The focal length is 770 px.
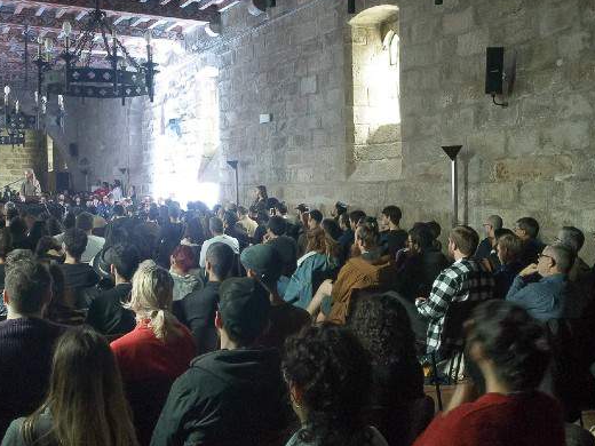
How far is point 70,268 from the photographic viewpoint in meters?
4.59

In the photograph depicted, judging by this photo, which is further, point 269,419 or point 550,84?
point 550,84

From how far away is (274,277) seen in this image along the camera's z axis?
564cm

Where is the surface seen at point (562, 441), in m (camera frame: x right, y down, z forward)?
(0.69, 0.58, 2.04)

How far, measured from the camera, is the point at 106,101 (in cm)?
2057

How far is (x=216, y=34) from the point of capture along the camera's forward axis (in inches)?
546

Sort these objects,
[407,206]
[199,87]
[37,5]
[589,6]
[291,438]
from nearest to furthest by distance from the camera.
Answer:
[291,438] → [589,6] → [407,206] → [37,5] → [199,87]

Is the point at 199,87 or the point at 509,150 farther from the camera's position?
the point at 199,87

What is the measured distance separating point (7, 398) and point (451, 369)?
256cm

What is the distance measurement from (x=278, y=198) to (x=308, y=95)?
1.69 m

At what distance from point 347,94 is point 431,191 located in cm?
220

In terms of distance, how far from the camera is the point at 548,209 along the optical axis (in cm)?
739

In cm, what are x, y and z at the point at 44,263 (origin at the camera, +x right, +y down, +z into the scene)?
(-101, 16, 300)

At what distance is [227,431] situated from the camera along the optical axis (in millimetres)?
2211

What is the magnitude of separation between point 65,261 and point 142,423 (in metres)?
2.44

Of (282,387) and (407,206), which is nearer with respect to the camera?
(282,387)

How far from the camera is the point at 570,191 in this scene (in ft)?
23.5

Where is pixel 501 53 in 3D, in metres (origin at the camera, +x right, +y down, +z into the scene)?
(1.99, -1.66, 7.75)

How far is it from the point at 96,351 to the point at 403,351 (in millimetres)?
1095

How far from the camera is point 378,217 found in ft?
31.5

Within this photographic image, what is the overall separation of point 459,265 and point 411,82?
5203mm

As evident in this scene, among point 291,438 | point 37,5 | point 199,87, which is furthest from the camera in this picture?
point 199,87

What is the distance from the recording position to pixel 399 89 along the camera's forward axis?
9.25 m
